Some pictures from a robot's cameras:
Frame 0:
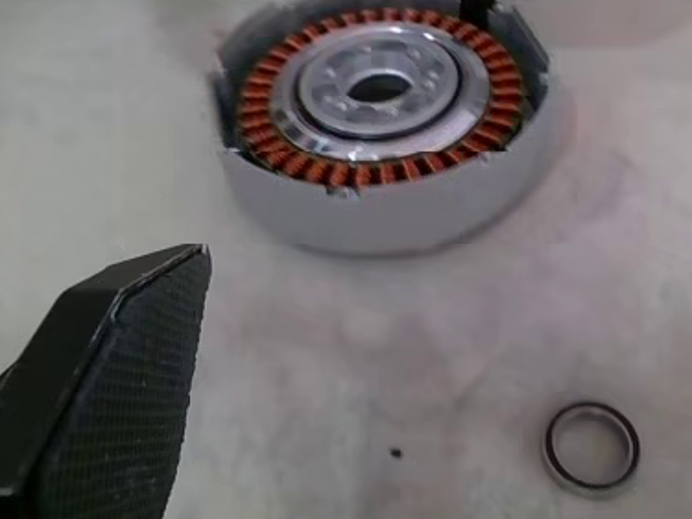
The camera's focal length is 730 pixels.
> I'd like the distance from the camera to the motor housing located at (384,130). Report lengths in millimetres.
187
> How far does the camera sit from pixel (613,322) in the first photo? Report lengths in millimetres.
174
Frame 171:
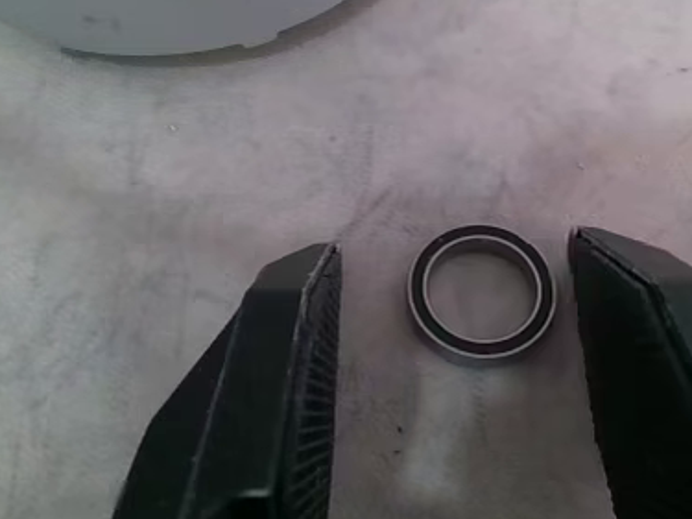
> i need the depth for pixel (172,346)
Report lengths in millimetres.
108
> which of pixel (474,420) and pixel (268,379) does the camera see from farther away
pixel (474,420)
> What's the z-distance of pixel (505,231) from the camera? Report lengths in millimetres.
105
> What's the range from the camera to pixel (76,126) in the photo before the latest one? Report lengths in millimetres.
249
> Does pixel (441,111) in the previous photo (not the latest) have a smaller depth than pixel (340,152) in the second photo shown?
nope
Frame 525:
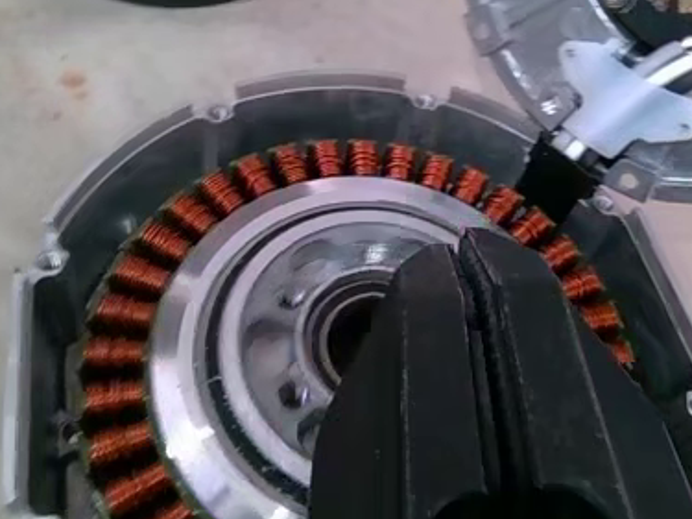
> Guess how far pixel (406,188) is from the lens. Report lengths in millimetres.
117
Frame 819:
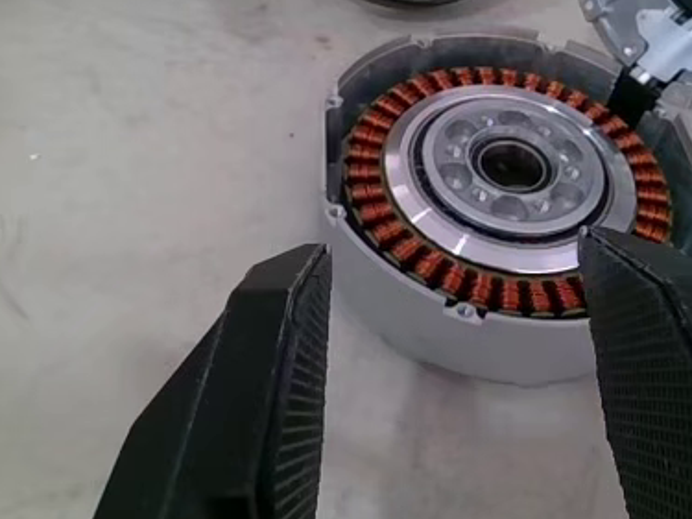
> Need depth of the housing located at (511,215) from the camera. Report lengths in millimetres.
163
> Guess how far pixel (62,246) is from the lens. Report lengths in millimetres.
186
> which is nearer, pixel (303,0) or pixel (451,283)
pixel (451,283)
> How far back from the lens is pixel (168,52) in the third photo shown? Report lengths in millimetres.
161
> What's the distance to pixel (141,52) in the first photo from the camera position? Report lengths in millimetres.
268
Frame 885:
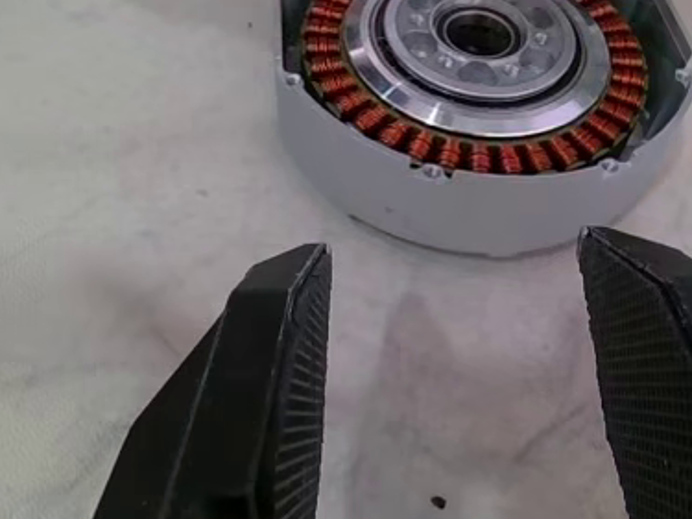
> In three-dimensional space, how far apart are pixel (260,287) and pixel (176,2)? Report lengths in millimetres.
145
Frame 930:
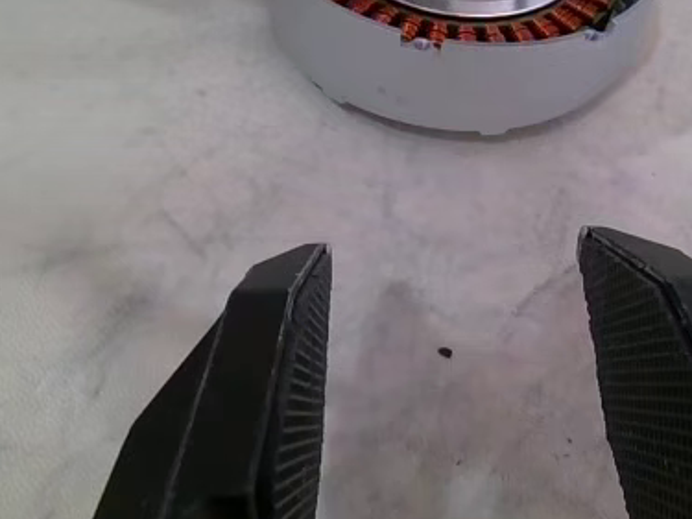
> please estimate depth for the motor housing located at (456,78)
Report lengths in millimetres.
141
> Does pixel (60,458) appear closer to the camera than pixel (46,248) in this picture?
yep
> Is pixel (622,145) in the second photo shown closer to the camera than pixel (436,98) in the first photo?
yep
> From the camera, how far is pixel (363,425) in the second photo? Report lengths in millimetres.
99
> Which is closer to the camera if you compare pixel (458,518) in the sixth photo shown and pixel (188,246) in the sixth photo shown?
pixel (458,518) in the sixth photo shown
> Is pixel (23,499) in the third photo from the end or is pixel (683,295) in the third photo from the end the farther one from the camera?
pixel (23,499) in the third photo from the end
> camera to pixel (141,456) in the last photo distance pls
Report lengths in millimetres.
68
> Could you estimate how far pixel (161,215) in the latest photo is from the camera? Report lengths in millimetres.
155
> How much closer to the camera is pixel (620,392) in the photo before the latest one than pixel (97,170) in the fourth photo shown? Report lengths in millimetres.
106
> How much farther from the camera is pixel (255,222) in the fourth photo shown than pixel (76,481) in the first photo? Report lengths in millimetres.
127
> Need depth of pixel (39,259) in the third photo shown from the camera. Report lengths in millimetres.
100
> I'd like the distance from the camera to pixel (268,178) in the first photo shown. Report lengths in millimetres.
182
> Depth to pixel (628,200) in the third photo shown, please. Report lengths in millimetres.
113
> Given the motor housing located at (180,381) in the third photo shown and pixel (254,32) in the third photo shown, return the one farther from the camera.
pixel (254,32) in the third photo shown
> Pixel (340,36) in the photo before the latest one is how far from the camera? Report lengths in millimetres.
163
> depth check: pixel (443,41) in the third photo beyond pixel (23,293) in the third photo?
yep
